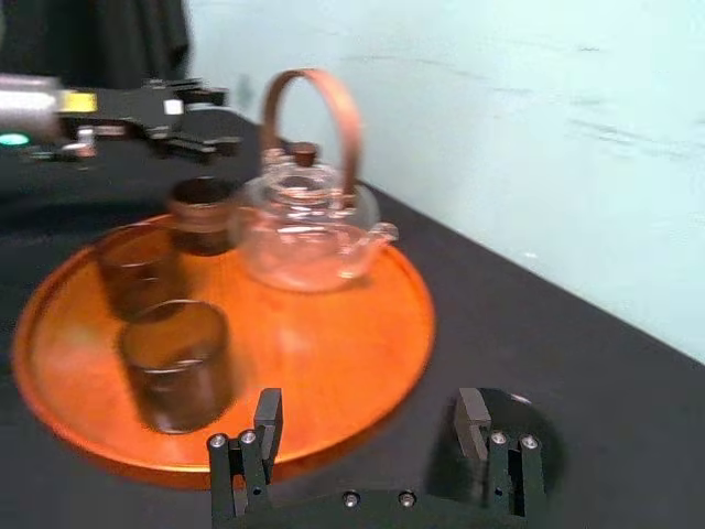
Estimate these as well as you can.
**How do pixel (x=548, y=161) and pixel (x=134, y=379) compare, which is closer to the camera?**
It looks like pixel (x=134, y=379) is nearer.

**What distance separates pixel (x=307, y=22) from the camera?**
Its depth is about 63.9 cm.

**What is the depth value of pixel (x=525, y=164)?**
45.3 cm or so.

